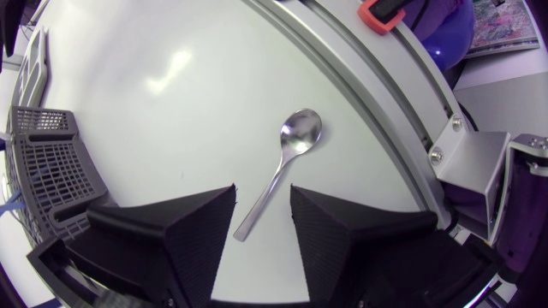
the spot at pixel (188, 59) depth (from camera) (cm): 16
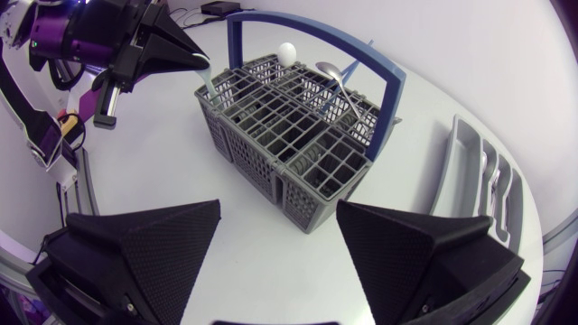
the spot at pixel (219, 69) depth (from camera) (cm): 50
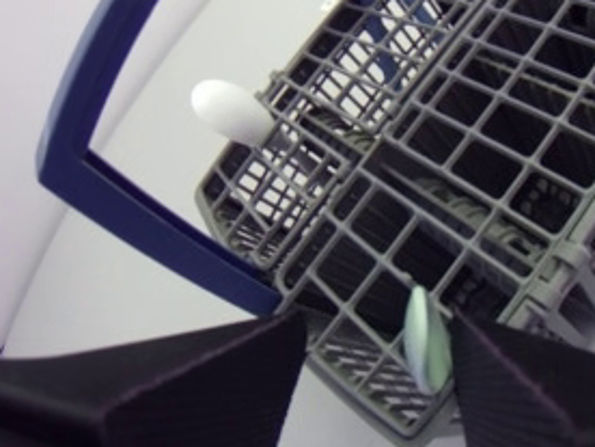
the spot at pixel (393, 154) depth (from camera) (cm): 15
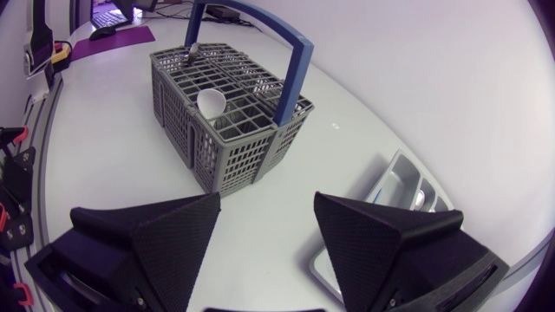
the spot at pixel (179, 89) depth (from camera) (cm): 20
